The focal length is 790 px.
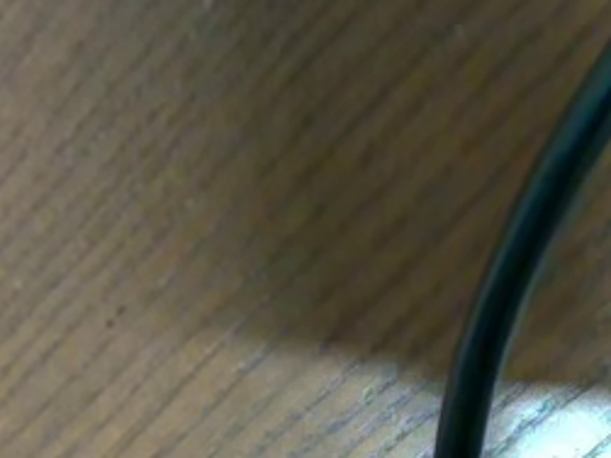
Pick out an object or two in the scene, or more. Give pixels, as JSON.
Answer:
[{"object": "long black cable", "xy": [502, 283]}]

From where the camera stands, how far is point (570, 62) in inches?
4.45

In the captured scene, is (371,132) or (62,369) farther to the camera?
(62,369)

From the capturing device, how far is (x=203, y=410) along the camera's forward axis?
141 millimetres

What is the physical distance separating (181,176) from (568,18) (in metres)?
0.066

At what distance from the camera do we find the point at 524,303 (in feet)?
0.387

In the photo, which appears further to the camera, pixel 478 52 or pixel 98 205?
pixel 98 205

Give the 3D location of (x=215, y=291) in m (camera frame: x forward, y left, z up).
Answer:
(0.137, 0.015, -0.011)

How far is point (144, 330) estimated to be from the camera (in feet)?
0.469

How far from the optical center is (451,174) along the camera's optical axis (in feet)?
0.397

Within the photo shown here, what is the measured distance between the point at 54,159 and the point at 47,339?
0.107 ft

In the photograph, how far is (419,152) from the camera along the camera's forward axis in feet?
0.401

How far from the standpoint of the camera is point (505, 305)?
4.65 inches

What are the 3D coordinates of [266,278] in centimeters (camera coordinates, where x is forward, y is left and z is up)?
(13.4, 0.6, -0.9)

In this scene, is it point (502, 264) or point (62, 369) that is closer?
point (502, 264)

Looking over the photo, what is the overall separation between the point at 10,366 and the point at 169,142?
0.176 feet

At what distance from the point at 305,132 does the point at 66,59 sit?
0.140 ft

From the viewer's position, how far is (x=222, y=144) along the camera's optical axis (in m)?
0.133
